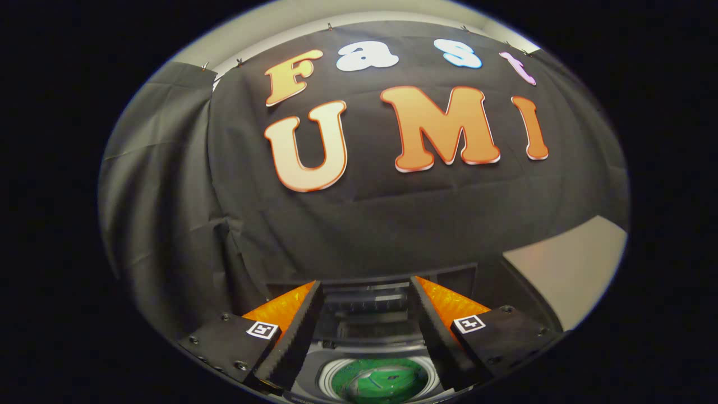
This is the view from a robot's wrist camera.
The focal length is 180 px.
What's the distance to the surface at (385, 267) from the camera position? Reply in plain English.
From the lens, the surface at (385, 267) is about 63.2 cm away.
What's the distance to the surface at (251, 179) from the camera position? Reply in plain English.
From the lens, the surface at (251, 179) is about 64.9 cm away.
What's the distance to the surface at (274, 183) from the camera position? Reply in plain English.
From the lens, the surface at (274, 183) is about 63.5 cm away.
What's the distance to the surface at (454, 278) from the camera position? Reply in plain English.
From the lens, the surface at (454, 278) is about 24.2 cm away.
